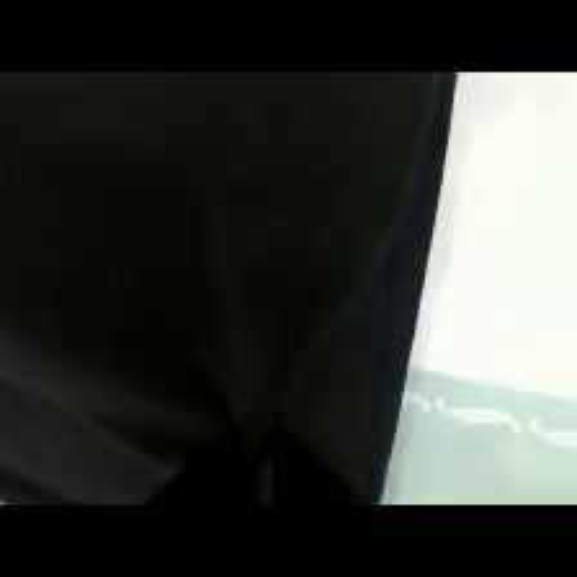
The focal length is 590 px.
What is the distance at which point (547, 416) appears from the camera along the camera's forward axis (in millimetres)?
243

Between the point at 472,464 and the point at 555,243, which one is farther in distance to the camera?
the point at 472,464

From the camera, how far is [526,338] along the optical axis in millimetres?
225

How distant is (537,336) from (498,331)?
0.53 inches

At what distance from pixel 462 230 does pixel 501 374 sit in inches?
2.63

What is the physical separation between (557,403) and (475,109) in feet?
0.407

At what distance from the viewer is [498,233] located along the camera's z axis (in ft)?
0.674

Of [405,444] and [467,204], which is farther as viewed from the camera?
[405,444]

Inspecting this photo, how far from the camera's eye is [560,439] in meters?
0.247

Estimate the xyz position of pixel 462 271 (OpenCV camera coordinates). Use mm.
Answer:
(78, -18, 218)

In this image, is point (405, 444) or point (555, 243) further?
point (405, 444)

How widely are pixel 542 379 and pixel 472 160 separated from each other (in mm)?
95

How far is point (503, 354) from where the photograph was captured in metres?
0.233

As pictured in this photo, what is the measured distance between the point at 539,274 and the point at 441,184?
0.157 feet

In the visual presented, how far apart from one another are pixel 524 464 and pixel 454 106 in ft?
0.534

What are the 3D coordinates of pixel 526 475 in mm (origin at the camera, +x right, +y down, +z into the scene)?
(124, 70, 267)

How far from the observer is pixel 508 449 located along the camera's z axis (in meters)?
0.261

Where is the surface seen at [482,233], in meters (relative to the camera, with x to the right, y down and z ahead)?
(0.082, -0.031, 0.207)

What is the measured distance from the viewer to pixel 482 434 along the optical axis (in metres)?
0.262

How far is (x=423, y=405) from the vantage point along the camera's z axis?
264mm

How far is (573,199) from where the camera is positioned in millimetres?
189
